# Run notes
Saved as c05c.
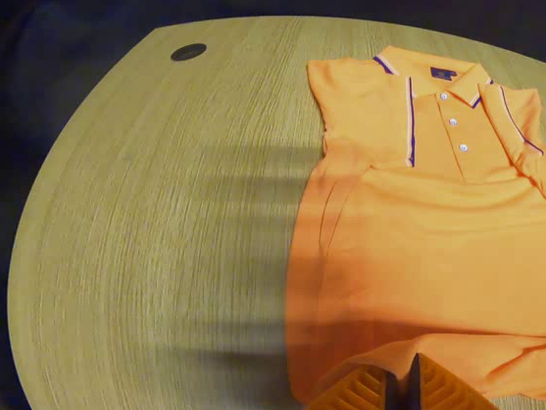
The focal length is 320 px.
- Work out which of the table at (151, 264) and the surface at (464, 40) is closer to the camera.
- The table at (151, 264)
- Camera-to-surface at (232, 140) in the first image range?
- 0.323 m
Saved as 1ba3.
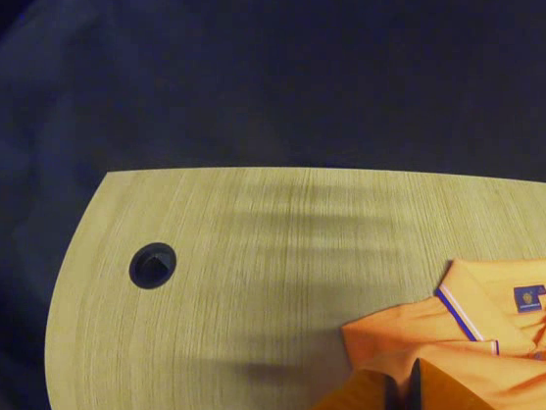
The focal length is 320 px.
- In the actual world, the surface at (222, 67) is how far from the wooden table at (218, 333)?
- 0.265 m
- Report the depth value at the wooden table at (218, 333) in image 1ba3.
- 0.256 m
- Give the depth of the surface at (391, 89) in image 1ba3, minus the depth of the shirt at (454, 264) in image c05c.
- 0.040 m
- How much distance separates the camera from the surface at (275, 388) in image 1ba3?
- 0.213 m
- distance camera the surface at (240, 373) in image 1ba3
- 0.227 m
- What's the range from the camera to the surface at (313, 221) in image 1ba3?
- 0.331 m
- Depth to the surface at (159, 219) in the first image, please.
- 0.279 m
